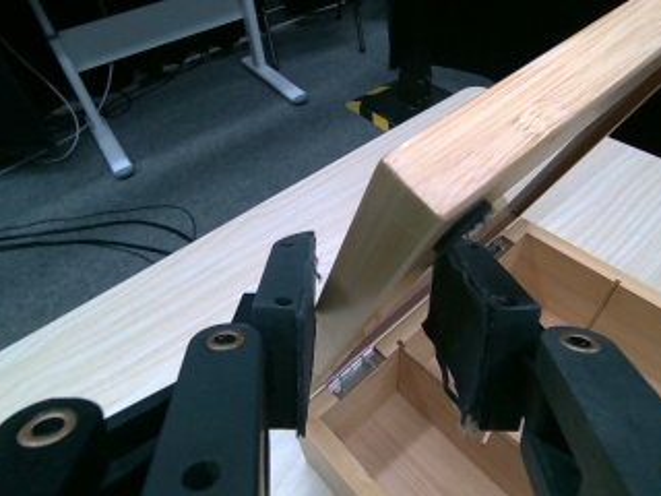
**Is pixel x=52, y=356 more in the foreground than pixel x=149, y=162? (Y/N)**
Y

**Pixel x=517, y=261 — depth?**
345mm

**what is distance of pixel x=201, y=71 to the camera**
2249mm

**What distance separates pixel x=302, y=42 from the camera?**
2390mm

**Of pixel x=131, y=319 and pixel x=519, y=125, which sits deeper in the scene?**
Pixel x=131, y=319

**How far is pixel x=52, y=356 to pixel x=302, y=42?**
2333mm

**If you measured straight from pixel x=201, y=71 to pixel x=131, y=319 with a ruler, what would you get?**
2125mm

